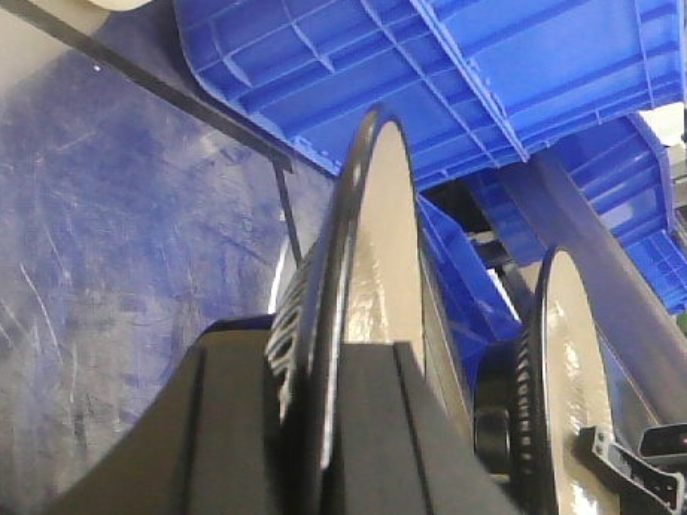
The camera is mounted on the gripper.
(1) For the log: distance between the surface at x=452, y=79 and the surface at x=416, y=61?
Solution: Approximately 2.1 inches
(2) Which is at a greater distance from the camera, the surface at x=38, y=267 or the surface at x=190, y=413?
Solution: The surface at x=38, y=267
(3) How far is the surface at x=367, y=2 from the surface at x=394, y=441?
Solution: Approximately 16.4 inches
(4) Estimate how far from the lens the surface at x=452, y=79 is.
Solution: Approximately 23.2 inches
